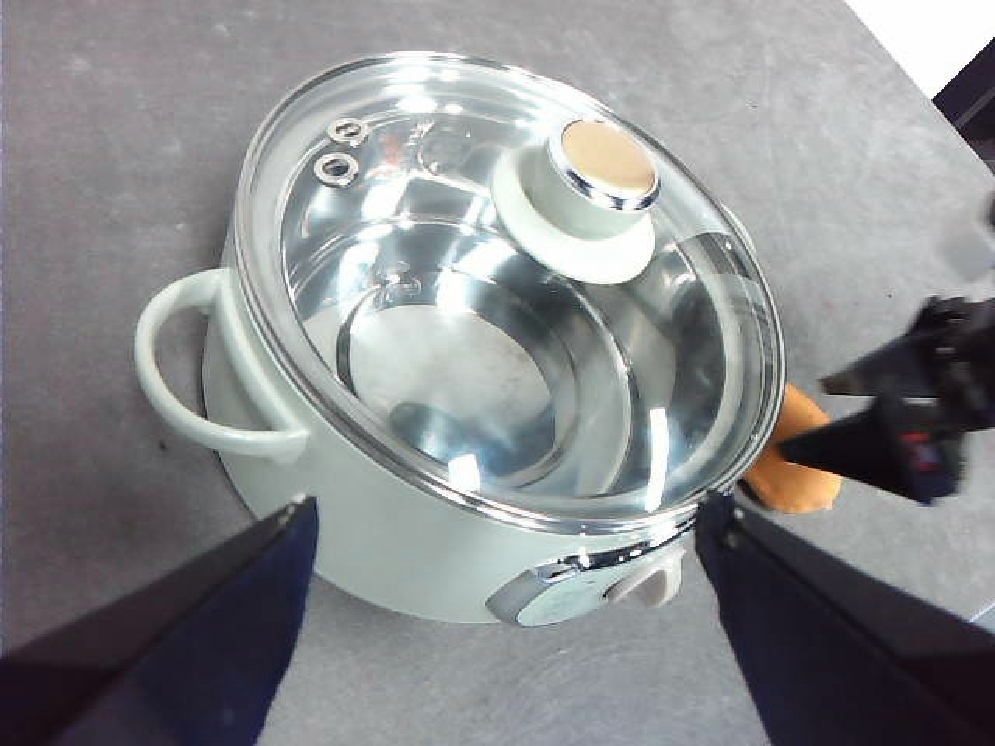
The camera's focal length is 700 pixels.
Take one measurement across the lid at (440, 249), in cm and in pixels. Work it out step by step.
Actual size ~ 23.2 cm
Opposite edges: (263, 128), (749, 461)
Apparent size = sqrt((749 - 263)**2 + (461 - 128)**2) = 589 px
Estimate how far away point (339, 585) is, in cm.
29.9
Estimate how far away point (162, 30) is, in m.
0.477
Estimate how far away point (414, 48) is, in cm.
56.3
